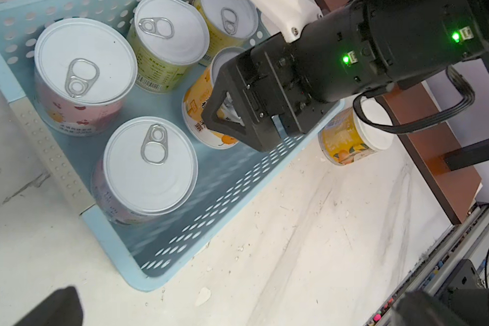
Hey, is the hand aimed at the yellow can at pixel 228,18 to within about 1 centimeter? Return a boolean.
False
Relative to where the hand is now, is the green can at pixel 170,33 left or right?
It's left for the green can at pixel 170,33.
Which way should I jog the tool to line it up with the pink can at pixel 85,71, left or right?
Easy: left.
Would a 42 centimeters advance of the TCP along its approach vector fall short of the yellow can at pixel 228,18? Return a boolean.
False
